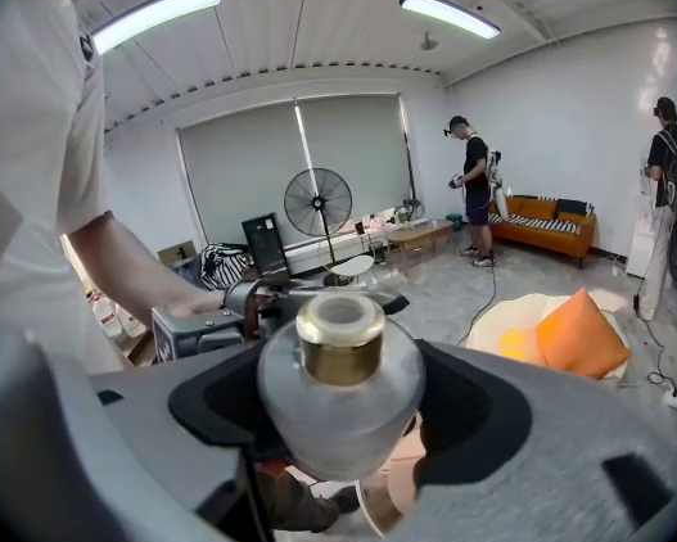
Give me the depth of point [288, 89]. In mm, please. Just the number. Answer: 2070
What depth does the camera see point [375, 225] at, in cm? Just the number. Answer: 327.4
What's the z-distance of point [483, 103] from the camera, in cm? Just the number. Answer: 206.2
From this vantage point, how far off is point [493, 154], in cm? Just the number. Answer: 153.9
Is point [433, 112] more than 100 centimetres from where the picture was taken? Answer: Yes.
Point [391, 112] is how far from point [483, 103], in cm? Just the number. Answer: 164.9
